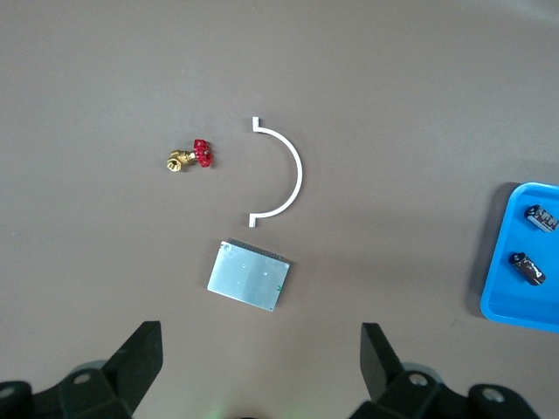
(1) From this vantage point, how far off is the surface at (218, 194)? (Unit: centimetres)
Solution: Its depth is about 63.7 centimetres.
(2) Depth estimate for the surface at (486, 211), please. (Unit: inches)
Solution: About 24.6 inches from the camera.
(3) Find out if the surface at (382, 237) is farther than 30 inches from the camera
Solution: no
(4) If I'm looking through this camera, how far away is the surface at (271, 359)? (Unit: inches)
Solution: About 26.9 inches from the camera.
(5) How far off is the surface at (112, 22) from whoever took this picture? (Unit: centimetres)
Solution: I'd estimate 59.7 centimetres.
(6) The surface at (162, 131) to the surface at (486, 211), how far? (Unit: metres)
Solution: ~0.620 metres
